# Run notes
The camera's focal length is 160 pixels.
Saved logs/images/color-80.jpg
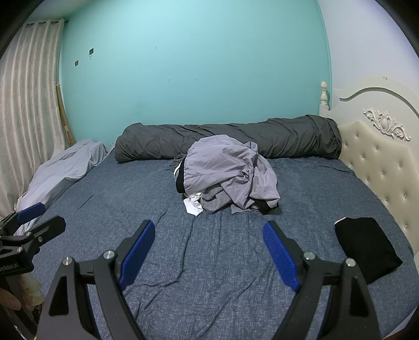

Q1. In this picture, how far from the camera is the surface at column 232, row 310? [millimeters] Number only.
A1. 321

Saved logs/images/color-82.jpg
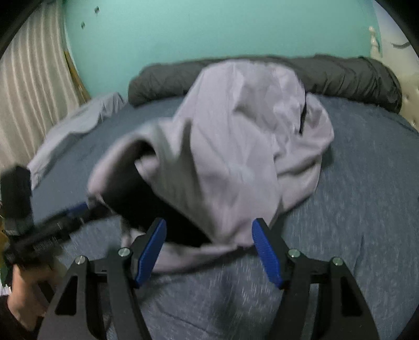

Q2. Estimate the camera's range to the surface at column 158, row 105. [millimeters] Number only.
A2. 865

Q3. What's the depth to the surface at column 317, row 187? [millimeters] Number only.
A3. 270

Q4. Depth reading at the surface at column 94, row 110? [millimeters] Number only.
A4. 1021

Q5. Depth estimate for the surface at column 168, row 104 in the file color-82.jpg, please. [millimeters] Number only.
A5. 828

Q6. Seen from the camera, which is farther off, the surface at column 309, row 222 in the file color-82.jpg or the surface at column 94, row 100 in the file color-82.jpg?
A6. surface at column 94, row 100 in the file color-82.jpg

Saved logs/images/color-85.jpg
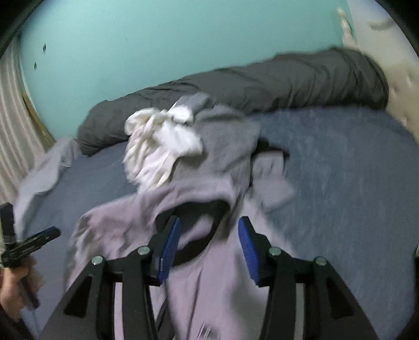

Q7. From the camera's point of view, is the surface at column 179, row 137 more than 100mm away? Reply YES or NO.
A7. YES

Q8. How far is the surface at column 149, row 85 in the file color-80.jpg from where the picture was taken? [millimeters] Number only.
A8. 1169

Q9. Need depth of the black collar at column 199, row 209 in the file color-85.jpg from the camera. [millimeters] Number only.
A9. 253

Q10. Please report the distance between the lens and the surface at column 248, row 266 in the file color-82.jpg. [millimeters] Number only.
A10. 210

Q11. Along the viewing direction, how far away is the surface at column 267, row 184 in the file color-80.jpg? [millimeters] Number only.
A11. 617

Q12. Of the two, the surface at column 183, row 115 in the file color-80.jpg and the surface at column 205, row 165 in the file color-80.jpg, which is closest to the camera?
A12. surface at column 205, row 165 in the file color-80.jpg

